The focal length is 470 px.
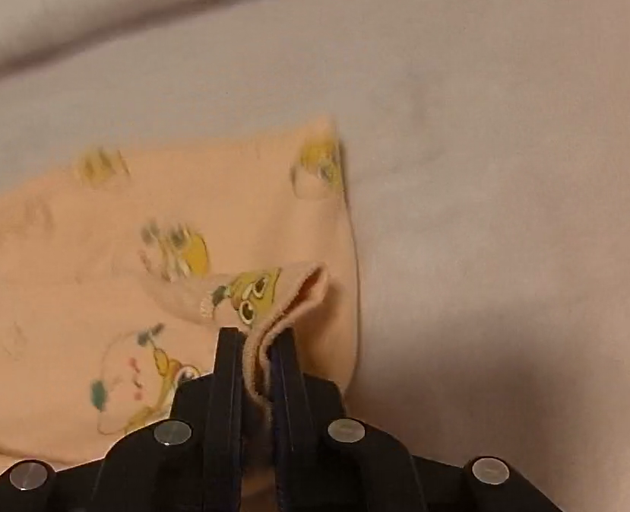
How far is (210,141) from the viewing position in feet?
0.647

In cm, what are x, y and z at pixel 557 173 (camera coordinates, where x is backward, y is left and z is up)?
(-15.8, -9.3, 2.9)

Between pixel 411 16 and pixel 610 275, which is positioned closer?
pixel 610 275

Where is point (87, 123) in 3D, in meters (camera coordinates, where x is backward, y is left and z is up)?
(-0.246, 0.136, 0.079)

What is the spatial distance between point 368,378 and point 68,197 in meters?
0.160

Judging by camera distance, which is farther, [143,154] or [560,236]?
[143,154]

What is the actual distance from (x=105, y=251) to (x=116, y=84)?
0.146 m

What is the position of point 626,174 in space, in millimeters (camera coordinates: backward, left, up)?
(-150, -123, 28)

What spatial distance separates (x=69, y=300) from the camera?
0.162 metres

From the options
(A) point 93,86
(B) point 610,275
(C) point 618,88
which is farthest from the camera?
(A) point 93,86

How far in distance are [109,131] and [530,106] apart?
21.7 centimetres

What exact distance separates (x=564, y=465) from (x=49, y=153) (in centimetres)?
29.2

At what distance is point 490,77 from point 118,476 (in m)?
0.204

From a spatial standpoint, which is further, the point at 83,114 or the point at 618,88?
the point at 83,114

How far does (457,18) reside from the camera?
220mm

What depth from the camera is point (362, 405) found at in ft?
0.429

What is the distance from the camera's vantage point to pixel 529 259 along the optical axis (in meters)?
0.143

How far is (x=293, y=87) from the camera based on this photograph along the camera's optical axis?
0.706 ft

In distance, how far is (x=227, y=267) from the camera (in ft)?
0.505

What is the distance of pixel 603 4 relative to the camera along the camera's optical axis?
20.6 centimetres

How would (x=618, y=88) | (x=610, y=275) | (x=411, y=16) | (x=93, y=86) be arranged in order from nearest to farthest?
(x=610, y=275), (x=618, y=88), (x=411, y=16), (x=93, y=86)

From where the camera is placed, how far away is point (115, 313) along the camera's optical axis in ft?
0.502

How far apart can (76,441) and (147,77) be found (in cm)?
21.5
